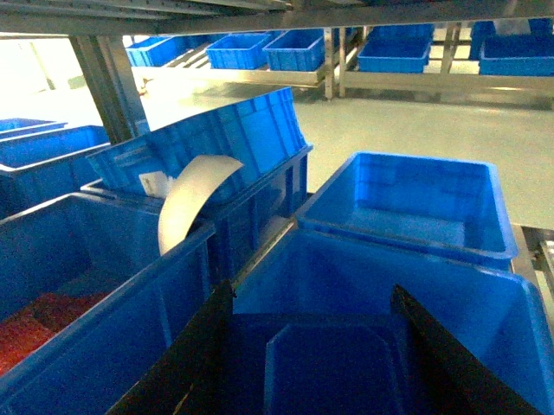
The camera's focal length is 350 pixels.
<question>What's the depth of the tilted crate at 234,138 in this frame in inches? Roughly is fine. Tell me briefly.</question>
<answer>It's about 27 inches away.</answer>
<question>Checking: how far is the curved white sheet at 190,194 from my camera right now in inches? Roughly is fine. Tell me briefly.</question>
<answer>About 21 inches from the camera.</answer>
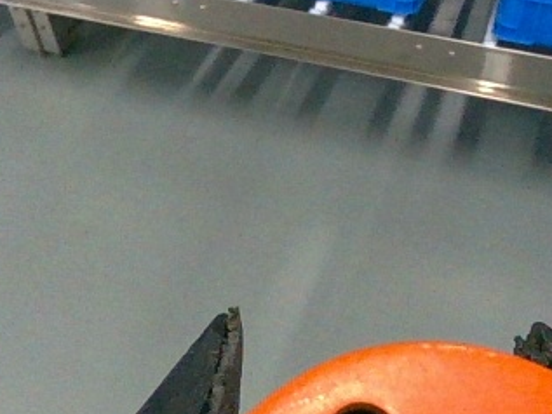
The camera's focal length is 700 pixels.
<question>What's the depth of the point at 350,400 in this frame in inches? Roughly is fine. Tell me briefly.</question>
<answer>It's about 3 inches away.</answer>
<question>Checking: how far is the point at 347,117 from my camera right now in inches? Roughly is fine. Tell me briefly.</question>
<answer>About 62 inches from the camera.</answer>
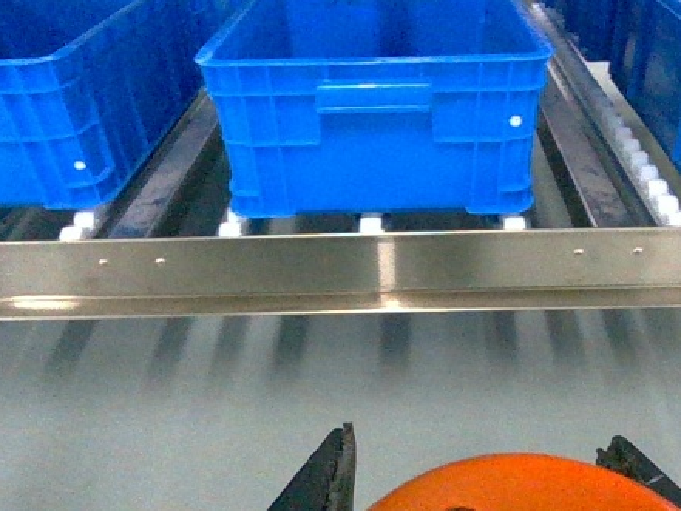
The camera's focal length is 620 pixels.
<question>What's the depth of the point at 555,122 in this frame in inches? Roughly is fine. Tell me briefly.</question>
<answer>It's about 31 inches away.</answer>
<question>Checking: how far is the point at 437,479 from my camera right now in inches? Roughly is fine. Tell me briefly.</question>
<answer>About 3 inches from the camera.</answer>
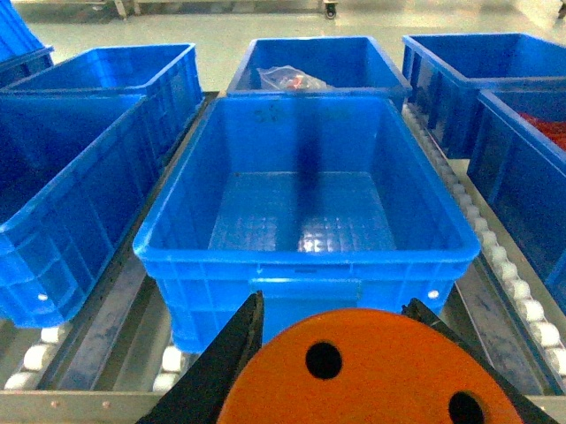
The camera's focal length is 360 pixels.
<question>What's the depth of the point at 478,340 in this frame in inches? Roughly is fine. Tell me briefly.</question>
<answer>It's about 15 inches away.</answer>
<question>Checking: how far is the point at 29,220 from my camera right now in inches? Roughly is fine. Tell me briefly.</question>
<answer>About 15 inches from the camera.</answer>
